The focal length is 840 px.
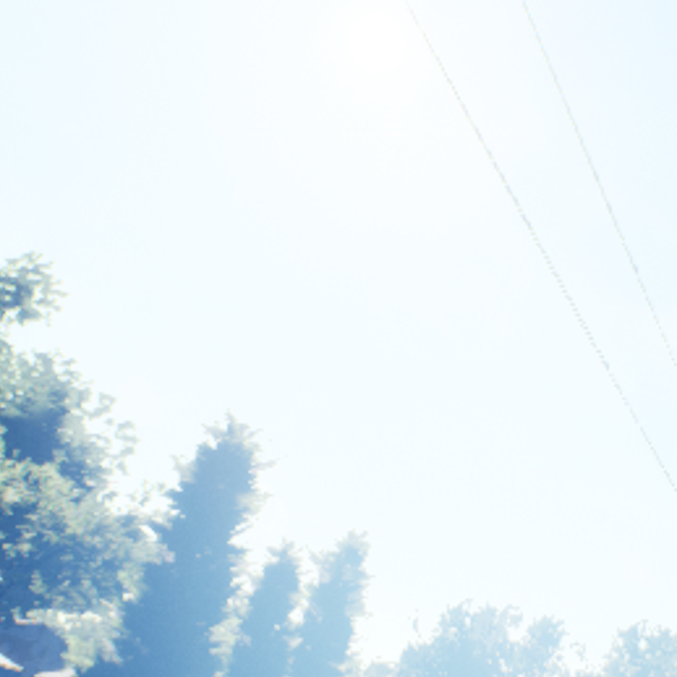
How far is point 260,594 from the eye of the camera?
2067 inches

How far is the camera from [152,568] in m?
34.9

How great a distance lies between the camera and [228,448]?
36878 millimetres

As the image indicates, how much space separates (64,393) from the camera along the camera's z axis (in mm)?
79069

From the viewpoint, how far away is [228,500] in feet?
120

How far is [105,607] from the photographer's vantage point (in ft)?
257

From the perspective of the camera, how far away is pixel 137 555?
76438 millimetres

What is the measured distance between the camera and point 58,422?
76758 mm

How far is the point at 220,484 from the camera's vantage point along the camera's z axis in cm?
3790
